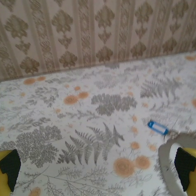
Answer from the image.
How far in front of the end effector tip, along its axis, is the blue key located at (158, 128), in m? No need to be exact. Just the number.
0.25
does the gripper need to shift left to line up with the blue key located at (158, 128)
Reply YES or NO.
NO
